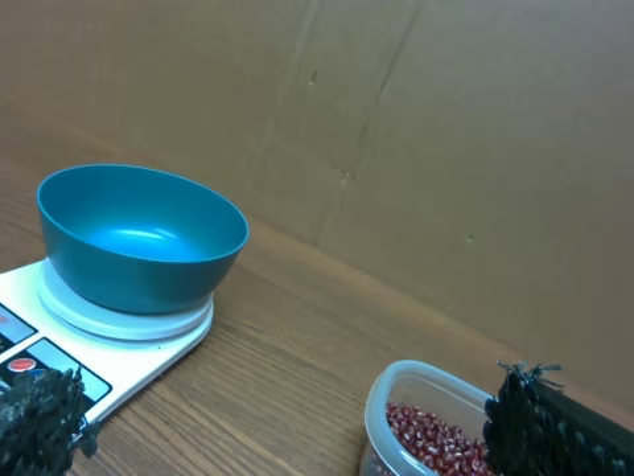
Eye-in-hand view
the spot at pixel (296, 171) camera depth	64.9 centimeters
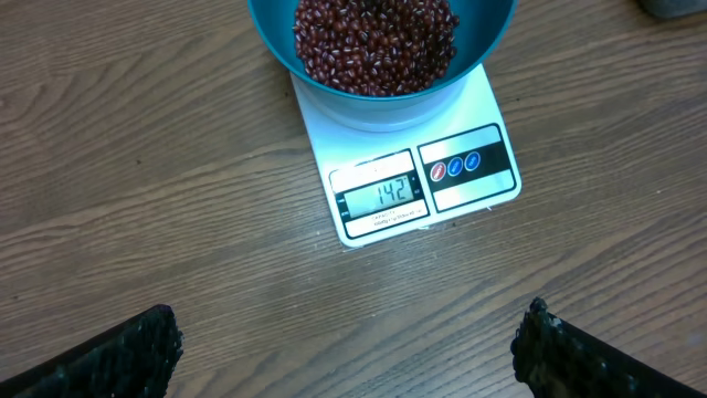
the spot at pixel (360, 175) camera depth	28.3 centimeters
